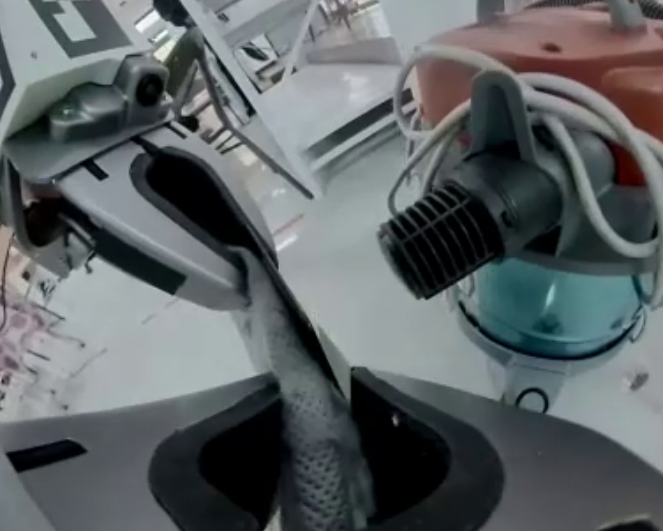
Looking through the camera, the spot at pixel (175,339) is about 832 millimeters away.
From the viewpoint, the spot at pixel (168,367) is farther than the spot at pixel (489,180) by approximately 649 millimeters.
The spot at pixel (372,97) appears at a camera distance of 813 millimeters.
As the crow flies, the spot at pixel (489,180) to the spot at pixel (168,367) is 966 millimeters.
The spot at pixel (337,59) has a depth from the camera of 1464 millimeters.
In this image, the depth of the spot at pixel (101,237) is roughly 88 millimeters.
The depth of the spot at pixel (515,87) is 87 millimeters.
